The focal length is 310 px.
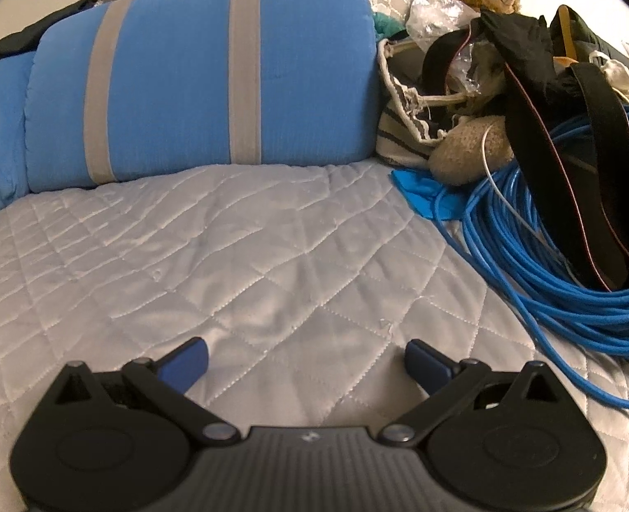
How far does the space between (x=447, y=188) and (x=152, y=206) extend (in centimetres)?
31.9

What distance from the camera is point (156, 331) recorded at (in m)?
0.146

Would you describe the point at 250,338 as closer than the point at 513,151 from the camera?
Yes

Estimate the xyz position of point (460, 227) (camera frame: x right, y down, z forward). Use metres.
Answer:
(0.140, -0.029, 0.271)

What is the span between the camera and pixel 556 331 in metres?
0.154

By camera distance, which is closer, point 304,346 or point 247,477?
point 247,477

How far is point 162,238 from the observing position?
0.781ft

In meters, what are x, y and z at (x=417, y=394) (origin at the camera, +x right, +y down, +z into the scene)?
(0.047, 0.062, 0.123)

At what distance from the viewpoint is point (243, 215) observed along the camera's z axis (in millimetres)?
257

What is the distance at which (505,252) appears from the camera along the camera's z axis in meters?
0.218

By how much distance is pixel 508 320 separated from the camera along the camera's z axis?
169 mm

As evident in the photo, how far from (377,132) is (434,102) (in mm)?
96

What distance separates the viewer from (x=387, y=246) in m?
0.235

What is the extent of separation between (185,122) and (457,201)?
1.123 ft

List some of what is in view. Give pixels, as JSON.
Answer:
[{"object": "coiled blue cable", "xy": [557, 259]}]

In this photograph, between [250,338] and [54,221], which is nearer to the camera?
[250,338]

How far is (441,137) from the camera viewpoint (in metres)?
0.329
